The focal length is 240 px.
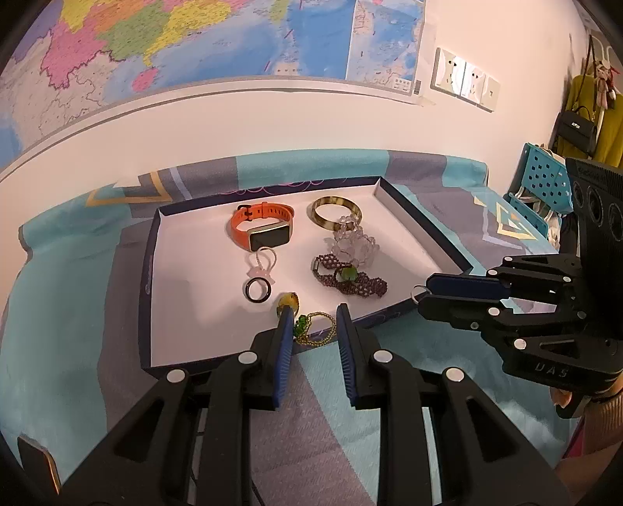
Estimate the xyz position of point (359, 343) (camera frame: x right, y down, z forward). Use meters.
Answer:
(0.018, 0.036, 0.088)

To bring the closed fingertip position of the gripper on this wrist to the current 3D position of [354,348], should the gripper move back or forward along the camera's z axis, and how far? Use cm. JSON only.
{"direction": "back", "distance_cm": 4.6}

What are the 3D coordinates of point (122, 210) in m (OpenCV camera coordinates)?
(-0.274, -0.059, 0.260)

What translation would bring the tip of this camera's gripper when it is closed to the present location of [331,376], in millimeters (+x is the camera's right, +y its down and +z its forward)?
(14, 56, 25)

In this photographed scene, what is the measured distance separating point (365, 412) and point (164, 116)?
0.378 metres

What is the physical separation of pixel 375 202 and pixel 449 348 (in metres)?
0.218

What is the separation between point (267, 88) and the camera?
0.852 ft

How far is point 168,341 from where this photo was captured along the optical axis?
0.500 feet

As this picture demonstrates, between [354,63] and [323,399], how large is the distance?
40.3 centimetres

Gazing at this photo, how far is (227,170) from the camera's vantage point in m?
0.297

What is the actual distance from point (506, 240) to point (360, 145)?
297mm

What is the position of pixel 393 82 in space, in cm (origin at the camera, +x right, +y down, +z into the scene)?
(13.1, -27.7, 30.6)

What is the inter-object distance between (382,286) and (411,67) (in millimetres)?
367

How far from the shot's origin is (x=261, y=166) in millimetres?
313

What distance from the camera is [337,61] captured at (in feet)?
0.854

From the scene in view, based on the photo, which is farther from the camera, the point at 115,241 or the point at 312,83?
the point at 312,83

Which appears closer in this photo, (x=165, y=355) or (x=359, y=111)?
(x=165, y=355)

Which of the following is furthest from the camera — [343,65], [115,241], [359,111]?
[359,111]

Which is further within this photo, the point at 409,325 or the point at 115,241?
the point at 115,241

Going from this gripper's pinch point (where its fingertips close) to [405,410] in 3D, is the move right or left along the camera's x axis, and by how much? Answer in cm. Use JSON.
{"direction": "right", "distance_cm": 2.6}

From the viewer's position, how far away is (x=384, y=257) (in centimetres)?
24.8

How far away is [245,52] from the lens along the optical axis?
0.702 ft

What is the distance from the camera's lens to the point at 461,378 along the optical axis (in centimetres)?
6.1

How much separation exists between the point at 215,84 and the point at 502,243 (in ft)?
1.554

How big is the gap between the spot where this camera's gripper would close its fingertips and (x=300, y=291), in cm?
7.7

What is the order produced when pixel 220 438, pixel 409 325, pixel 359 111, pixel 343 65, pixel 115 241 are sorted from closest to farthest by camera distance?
pixel 220 438 < pixel 409 325 < pixel 115 241 < pixel 343 65 < pixel 359 111

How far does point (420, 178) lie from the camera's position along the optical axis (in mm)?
438
